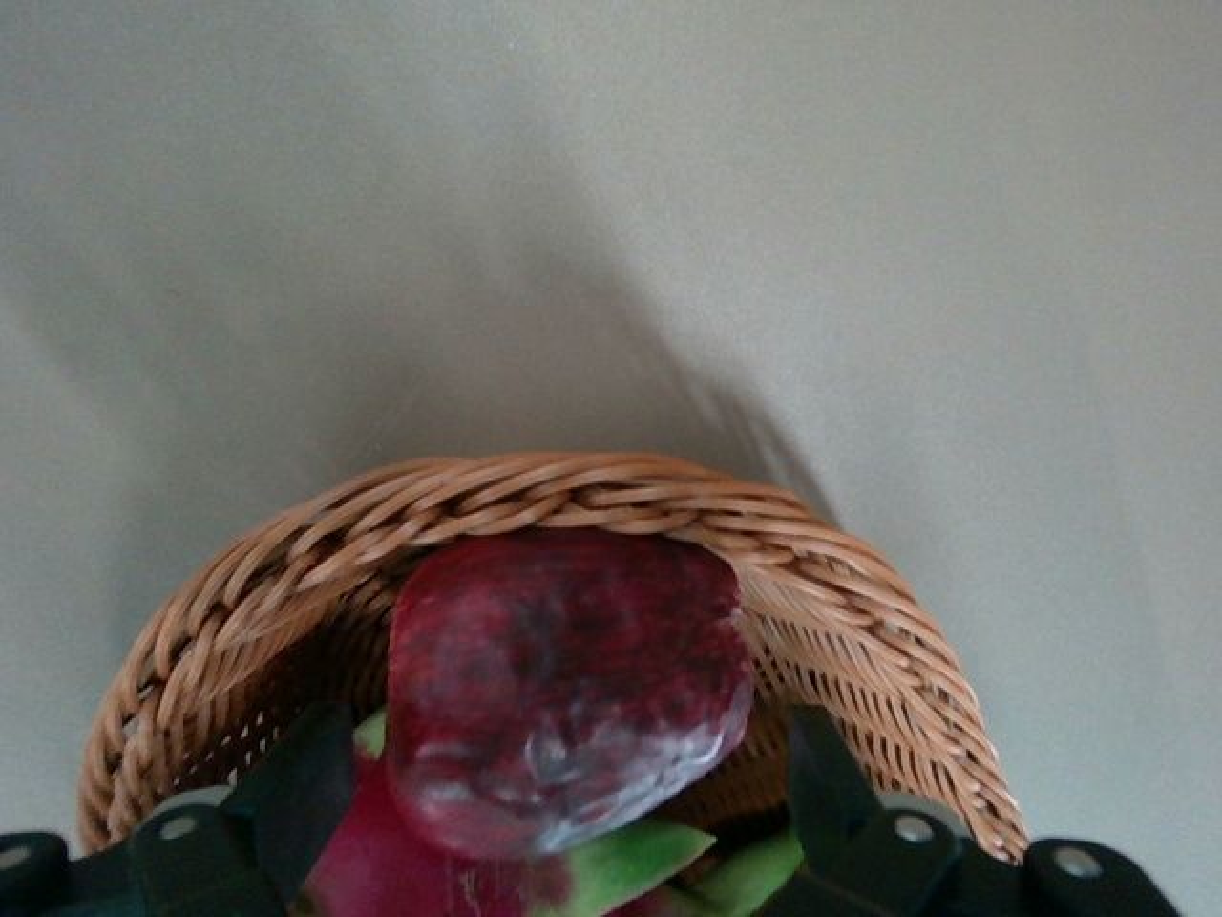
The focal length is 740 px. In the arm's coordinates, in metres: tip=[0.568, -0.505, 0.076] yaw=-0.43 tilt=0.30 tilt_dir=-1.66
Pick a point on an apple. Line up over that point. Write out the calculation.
Apple: pixel (566, 682)
Where the gripper would land: (570, 746)
Gap right in the image ≈ 0.000 m
Gap up in the image ≈ 0.022 m
Image right, in the arm's axes = (cos(yaw), sin(yaw)) = (cos(-0.43), sin(-0.43)) = (0.909, -0.417)
Image up, in the arm's axes = (-sin(yaw), cos(yaw)) = (0.417, 0.909)
Move = gap right · image right + gap up · image up = 0.000 · (0.909, -0.417) + 0.022 · (0.417, 0.909) = (0.009, 0.020) m
New position = tip + move = (0.568, -0.505) + (0.009, 0.020) = (0.577, -0.485) m
Length of the move = √(0.009² + 0.020²) = 0.022 m
Lined up before the move (within 0.02 m)? 0.022 ≥ 0.02, so no
